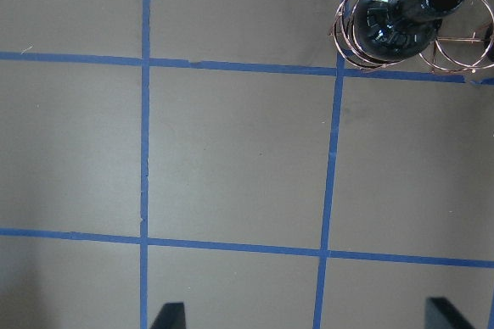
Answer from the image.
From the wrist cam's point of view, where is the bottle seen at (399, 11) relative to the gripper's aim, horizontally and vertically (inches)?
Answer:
3.1 in to the right, 6.2 in up
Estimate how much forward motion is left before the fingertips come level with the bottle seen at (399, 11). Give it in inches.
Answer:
about 5.4 in
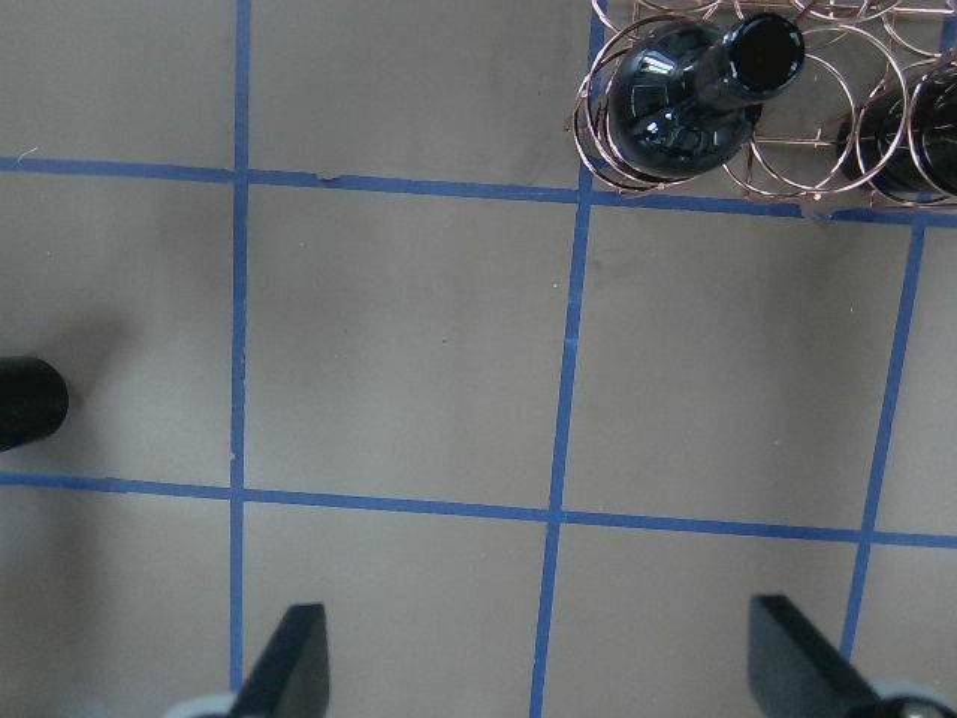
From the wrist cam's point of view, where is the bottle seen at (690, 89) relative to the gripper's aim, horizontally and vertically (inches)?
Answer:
2.9 in to the right, 6.2 in up
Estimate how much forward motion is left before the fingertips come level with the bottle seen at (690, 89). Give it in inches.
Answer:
about 5.4 in
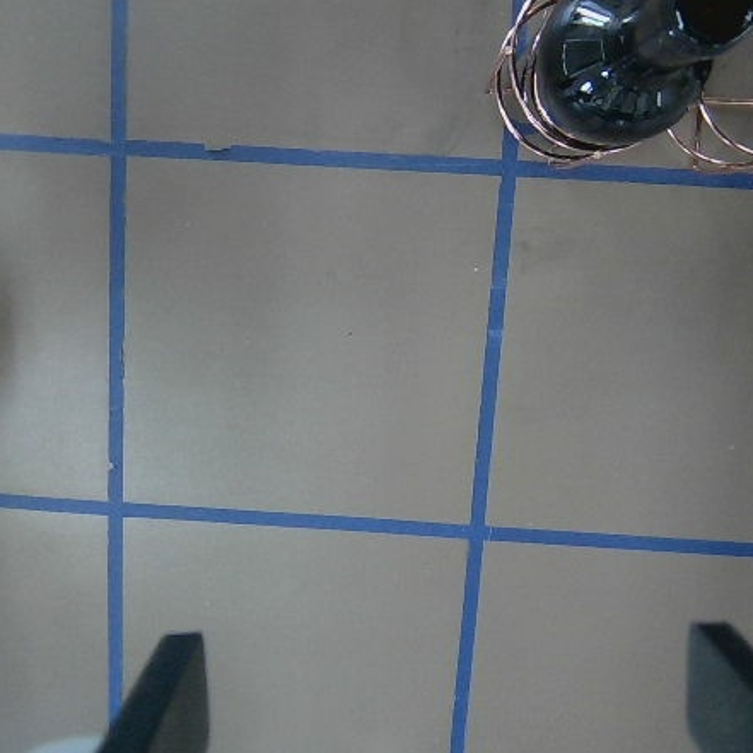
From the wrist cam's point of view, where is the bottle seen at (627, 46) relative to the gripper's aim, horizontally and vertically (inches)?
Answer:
3.0 in to the right, 6.2 in up
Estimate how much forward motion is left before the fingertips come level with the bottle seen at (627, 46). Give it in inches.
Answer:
about 5.5 in
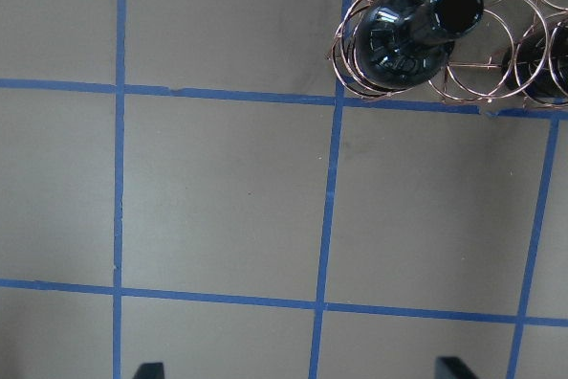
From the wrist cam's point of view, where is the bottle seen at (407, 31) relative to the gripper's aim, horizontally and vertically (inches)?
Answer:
3.1 in to the right, 6.2 in up
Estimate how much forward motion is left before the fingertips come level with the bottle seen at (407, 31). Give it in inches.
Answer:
about 5.3 in
